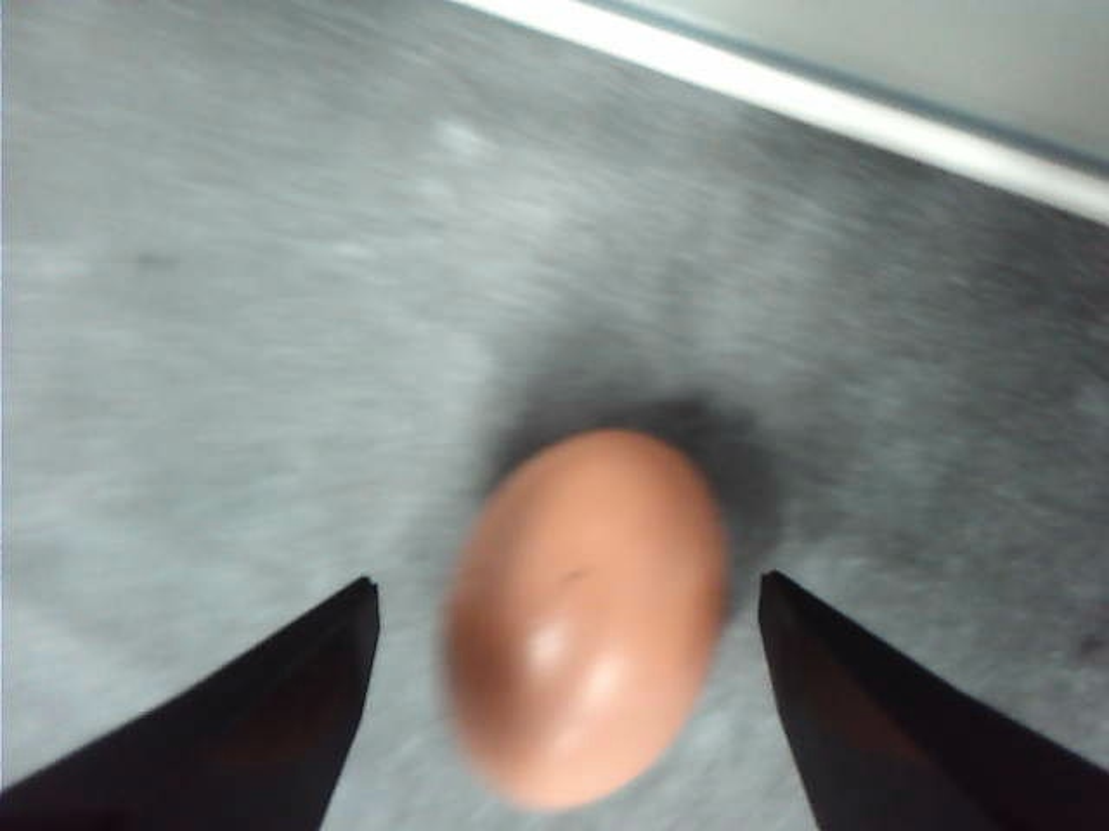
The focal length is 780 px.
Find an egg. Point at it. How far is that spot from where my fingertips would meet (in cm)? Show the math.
Where the fingertips would meet: at (574, 600), depth ≈ 12.3 cm
Egg: at (583, 618), depth ≈ 11.0 cm
Ahead = object depth - fingertip depth = 11.0 - 12.3 = -1.3 cm
Right of the fingertips ≈ 0.1 cm
Down from the fingertips ≈ 0.0 cm
Total distance = sqrt(ahead^2 + right^2 + down^2) = sqrt((-1.3)^2 + 0.1^2 + 0.0^2) = 1.3 cm
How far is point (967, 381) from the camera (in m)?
0.14
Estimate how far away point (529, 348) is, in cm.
14.9
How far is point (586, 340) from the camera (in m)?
0.15
